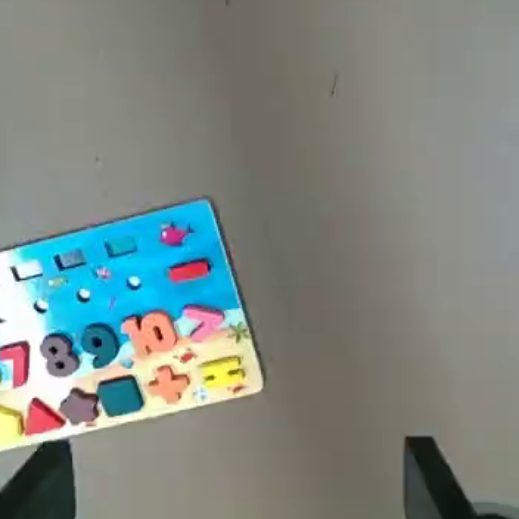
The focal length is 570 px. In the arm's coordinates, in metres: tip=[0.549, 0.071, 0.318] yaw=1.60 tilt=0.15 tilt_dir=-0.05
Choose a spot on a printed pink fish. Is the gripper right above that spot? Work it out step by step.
Printed pink fish: at (173, 238)
Going straight down, the gripper lands at: (269, 204)
Gap right in the image ≈ -0.079 m
Gap up in the image ≈ -0.026 m
Image right, in the arm's axes = (cos(yaw), sin(yaw)) = (cos(1.60), sin(1.60)) = (-0.029, 1.000)
Image up, in the arm's axes = (-sin(yaw), cos(yaw)) = (-1.000, -0.029)
Move = gap right × image right + gap up × image up = -0.079 × (-0.029, 1.000) + (-0.026) × (-1.000, -0.029) = (0.028, -0.078) m
Goal = tip + move = (0.549, 0.071) + (0.028, -0.078) = (0.577, -0.007) m
Distance to move = √(0.028² + (-0.078)²) = 0.083 m
Lined up (within 0.02 m)? 0.083 ≥ 0.02, so no
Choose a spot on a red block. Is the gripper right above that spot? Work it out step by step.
Red block: at (195, 269)
Going straight down, the gripper lands at: (269, 204)
Gap right in the image ≈ -0.063 m
Gap up in the image ≈ -0.052 m
Image right, in the arm's axes = (cos(yaw), sin(yaw)) = (cos(1.60), sin(1.60)) = (-0.029, 1.000)
Image up, in the arm's axes = (-sin(yaw), cos(yaw)) = (-1.000, -0.029)
Move = gap right × image right + gap up × image up = -0.063 × (-0.029, 1.000) + (-0.052) × (-1.000, -0.029) = (0.054, -0.061) m
Goal = tip + move = (0.549, 0.071) + (0.054, -0.061) = (0.603, 0.010) m
Distance to move = √(0.054² + (-0.061)²) = 0.081 m
Lined up (within 0.02 m)? 0.081 ≥ 0.02, so no
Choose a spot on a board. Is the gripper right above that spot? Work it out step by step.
Board: at (103, 326)
Going straight down, the gripper lands at: (269, 204)
Gap right in the image ≈ -0.142 m
Gap up in the image ≈ -0.103 m
Image right, in the arm's axes = (cos(yaw), sin(yaw)) = (cos(1.60), sin(1.60)) = (-0.029, 1.000)
Image up, in the arm's axes = (-sin(yaw), cos(yaw)) = (-1.000, -0.029)
Move = gap right × image right + gap up × image up = -0.142 × (-0.029, 1.000) + (-0.103) × (-1.000, -0.029) = (0.107, -0.139) m
Goal = tip + move = (0.549, 0.071) + (0.107, -0.139) = (0.656, -0.068) m
Distance to move = √(0.107² + (-0.139)²) = 0.175 m
Lined up (within 0.02 m)? 0.175 ≥ 0.02, so no
